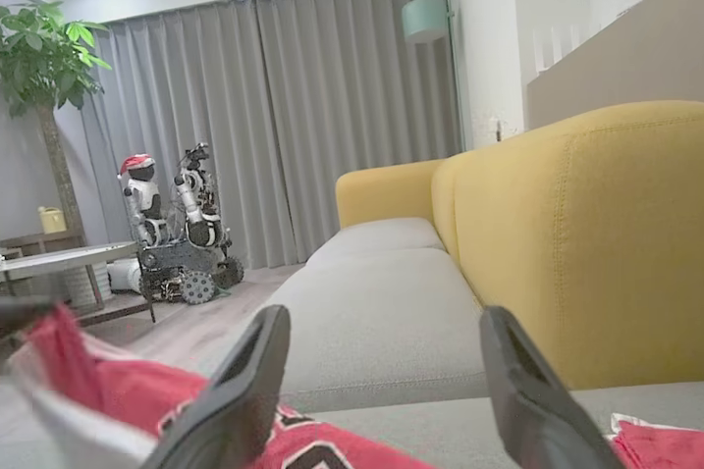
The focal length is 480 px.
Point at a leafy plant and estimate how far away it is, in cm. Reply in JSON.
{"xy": [35, 56], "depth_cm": 286.9}
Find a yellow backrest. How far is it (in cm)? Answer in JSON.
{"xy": [616, 215], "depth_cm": 59.0}
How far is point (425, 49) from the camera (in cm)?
357.0
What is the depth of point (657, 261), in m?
0.594
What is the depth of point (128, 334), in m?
2.469
